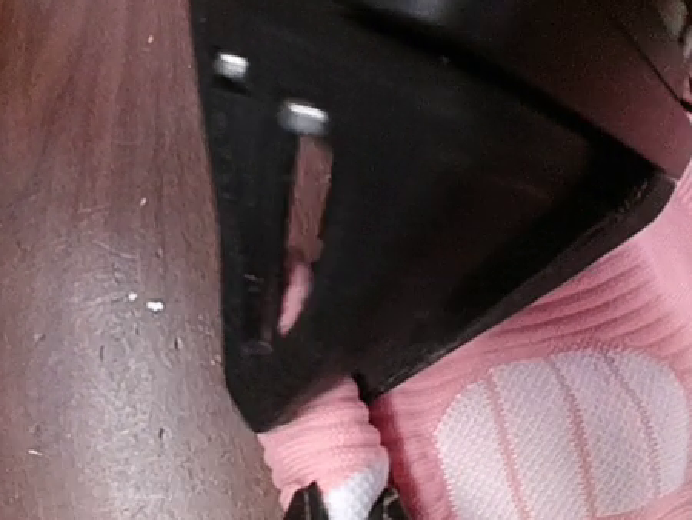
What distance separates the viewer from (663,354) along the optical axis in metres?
0.117

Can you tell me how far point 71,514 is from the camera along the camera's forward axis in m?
0.106

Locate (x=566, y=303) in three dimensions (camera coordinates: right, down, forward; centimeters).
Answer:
(5.5, 1.1, 12.2)

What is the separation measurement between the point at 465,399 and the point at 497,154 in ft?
0.269

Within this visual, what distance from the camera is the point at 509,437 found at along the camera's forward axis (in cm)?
10.7

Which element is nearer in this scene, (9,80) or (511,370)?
(511,370)

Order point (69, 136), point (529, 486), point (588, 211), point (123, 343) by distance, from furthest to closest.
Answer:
point (69, 136) → point (123, 343) → point (529, 486) → point (588, 211)

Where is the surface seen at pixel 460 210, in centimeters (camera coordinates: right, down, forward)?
(1.0, -0.4, 4.6)

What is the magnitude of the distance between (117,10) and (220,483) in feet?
0.579

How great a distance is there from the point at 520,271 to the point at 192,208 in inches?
3.72

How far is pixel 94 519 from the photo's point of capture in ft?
0.348

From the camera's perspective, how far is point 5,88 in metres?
0.163

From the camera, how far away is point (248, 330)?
89 mm

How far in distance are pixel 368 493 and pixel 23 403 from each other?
0.095m

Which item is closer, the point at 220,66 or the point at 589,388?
the point at 220,66

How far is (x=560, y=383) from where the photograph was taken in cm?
11.3

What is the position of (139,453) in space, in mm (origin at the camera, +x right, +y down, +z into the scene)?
(-49, 47, 113)

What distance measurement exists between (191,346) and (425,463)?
0.204ft

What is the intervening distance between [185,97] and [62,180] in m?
0.048

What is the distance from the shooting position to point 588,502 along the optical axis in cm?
10.0

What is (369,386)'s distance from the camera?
10.3 cm

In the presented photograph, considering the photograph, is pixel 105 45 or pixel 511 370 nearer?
pixel 511 370

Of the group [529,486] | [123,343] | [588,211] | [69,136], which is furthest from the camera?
[69,136]
